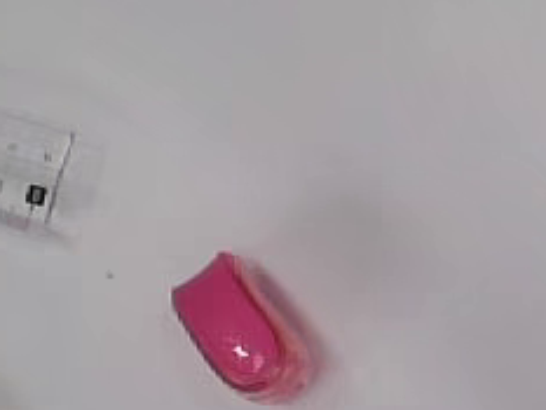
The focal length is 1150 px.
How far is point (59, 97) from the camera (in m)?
0.319
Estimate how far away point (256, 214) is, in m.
0.311
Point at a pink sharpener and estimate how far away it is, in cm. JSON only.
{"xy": [233, 322], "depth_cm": 27.5}
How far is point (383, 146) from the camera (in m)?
0.308
